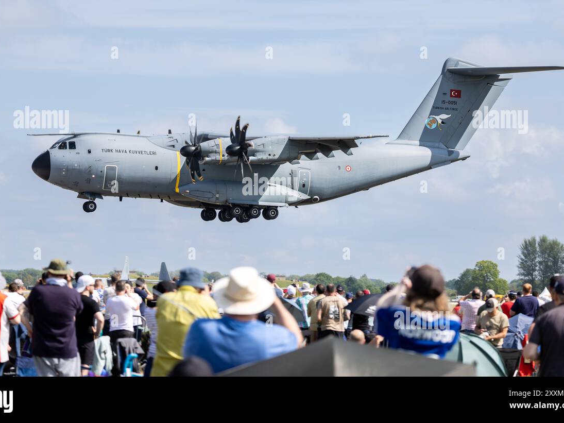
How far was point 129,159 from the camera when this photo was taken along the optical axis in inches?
1288

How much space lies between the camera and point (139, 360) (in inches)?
537

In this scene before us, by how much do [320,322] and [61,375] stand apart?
6.98m

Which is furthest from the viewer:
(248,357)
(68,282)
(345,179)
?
(345,179)

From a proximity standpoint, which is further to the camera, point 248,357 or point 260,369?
point 248,357

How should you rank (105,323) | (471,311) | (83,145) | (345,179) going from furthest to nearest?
(345,179) → (83,145) → (471,311) → (105,323)

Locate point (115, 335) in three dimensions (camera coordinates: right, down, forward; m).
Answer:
(-2.82, 2.09, 13.57)

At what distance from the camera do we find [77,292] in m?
9.69

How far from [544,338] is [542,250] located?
55.9 m

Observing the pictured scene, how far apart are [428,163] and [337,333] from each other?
24.9 meters

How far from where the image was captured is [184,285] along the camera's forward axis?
802cm

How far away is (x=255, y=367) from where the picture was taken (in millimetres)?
5033

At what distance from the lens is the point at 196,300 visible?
7832 mm

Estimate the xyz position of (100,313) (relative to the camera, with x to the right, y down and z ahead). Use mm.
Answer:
(-2538, 1423, 11205)

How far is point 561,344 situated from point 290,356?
435cm

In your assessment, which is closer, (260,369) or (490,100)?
(260,369)

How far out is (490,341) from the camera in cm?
1467

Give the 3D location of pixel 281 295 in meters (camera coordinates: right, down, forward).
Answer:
(-0.01, 1.92, 18.39)

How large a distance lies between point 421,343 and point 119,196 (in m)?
28.8

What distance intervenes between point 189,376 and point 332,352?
0.90 m

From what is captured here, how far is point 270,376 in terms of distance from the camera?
506 centimetres

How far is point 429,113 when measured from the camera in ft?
134
